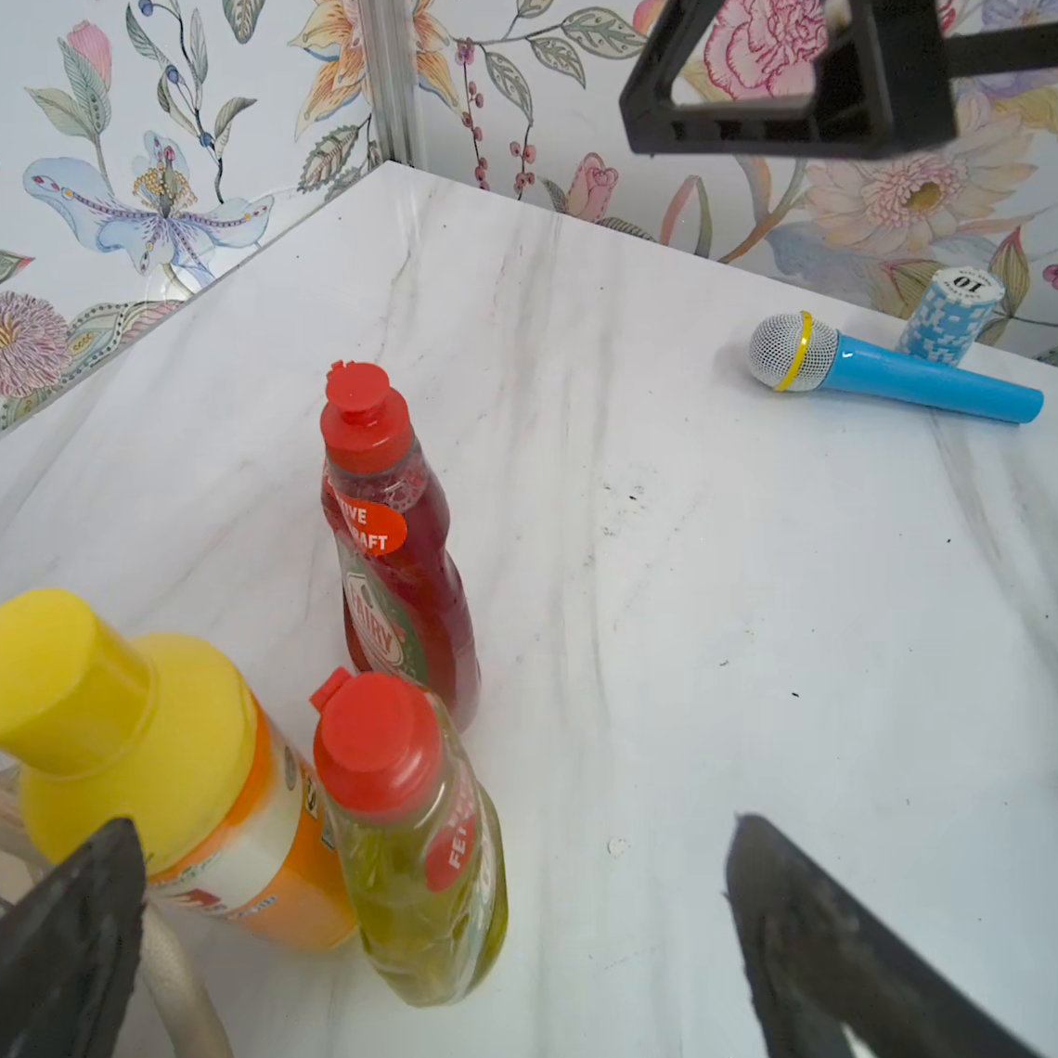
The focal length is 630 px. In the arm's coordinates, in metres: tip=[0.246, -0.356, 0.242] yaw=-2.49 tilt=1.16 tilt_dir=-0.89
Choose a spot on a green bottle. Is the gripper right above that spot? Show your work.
Green bottle: pixel (424, 855)
Spot straight below the gripper: (469, 945)
Gap right in the picture: about -0.008 m
Gap up in the picture: about 0.014 m
Picture right, in the arm's axes = (cos(yaw), sin(yaw)) = (cos(-2.49), sin(-2.49)) = (-0.795, -0.606)
Picture up, in the arm's axes = (-sin(yaw), cos(yaw)) = (0.606, -0.795)
Move = gap right * picture right + gap up * picture up = -0.008 * (-0.795, -0.606) + 0.014 * (0.606, -0.795) = (0.015, -0.006) m
New position = tip + move = (0.246, -0.356) + (0.015, -0.006) = (0.261, -0.362) m
Length of the move = sqrt(0.015^2 + (-0.006)^2) = 0.016 m
Lined up (within 0.02 m)? 0.016 < 0.02, so yes
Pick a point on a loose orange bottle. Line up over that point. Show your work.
Loose orange bottle: pixel (174, 768)
Spot straight below the gripper: (469, 945)
Gap right in the picture: about -0.059 m
Gap up in the picture: about 0.023 m
Picture right, in the arm's axes = (cos(yaw), sin(yaw)) = (cos(-2.49), sin(-2.49)) = (-0.795, -0.606)
Picture up, in the arm's axes = (-sin(yaw), cos(yaw)) = (0.606, -0.795)
Move = gap right * picture right + gap up * picture up = -0.059 * (-0.795, -0.606) + 0.023 * (0.606, -0.795) = (0.061, 0.017) m
New position = tip + move = (0.246, -0.356) + (0.061, 0.017) = (0.307, -0.339) m
Length of the move = sqrt(0.061^2 + 0.017^2) = 0.063 m
Lined up to begin with (within 0.02 m)? 0.063 >= 0.02, so no
